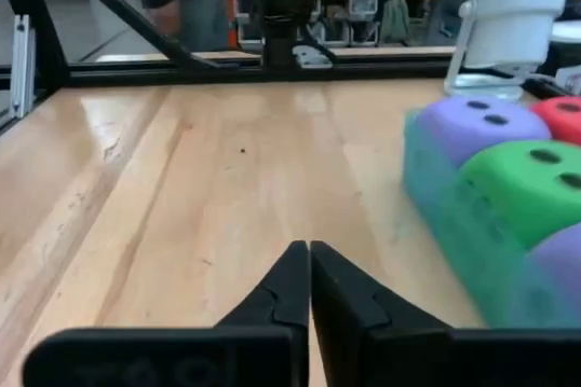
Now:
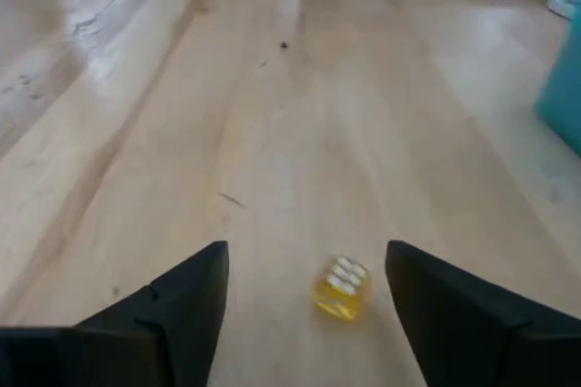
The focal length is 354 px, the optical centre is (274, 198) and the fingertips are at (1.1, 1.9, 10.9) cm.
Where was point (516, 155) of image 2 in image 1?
[379, 216]
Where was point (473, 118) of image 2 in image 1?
[361, 192]
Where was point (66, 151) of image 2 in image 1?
[111, 241]
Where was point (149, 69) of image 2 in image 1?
[155, 180]
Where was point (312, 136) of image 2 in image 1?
[256, 217]
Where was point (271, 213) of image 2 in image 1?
[228, 268]
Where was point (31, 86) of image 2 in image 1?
[86, 200]
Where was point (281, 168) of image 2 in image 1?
[235, 240]
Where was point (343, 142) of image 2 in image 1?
[274, 219]
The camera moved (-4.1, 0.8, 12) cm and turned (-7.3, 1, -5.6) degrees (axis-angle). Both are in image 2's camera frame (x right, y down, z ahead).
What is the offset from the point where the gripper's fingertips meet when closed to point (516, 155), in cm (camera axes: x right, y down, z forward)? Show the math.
Match in image 1: (379, 216)
Lens distortion: small
With the camera's turn undone = (379, 216) rotated by (7.3, -1, 5.6) degrees = (372, 181)
Disparity in x = 372 − 516 = -144 px
Pixels from centre = 372 − 274 = 98 px
Depth = (focal length × move right − pixels from centre × move ahead) / disparity = (354 × (-4.1) − 98 × 12) / (-144) = (-1451.4 − 1176) / (-144) = -2627.4 / (-144) = 18.2 cm
Right of the camera ≈ 12.6 cm
Down from the camera ≈ -2.3 cm
From the fingertips = (right, down, depth) − fingertips = (12.6, -2.3, 18.2) − (1.1, 1.9, 10.9) = (11.5, -4.2, 7.3) cm
Between the fingers? no
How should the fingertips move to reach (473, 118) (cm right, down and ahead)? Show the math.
Match in image 1: (361, 192)
Lens distortion: small
With the camera's turn undone = (361, 192) rotated by (7.3, -1, 5.6) degrees = (358, 155)
Disparity in x = 358 − 473 = -115 px
Pixels from centre = 358 − 274 = 84 px
Depth = (focal length × move right − pixels from centre × move ahead) / disparity = (354 × (-4.1) − 84 × 12) / (-115) = (-1451.4 − 1008) / (-115) = -2459.4 / (-115) = 21.4 cm
Right of the camera ≈ 12.2 cm
Down from the camera ≈ -5.0 cm
From the fingertips = (right, down, depth) − fingertips = (12.2, -5.0, 21.4) − (1.1, 1.9, 10.9) = (11.1, -6.9, 10.5) cm
Between the fingers? no
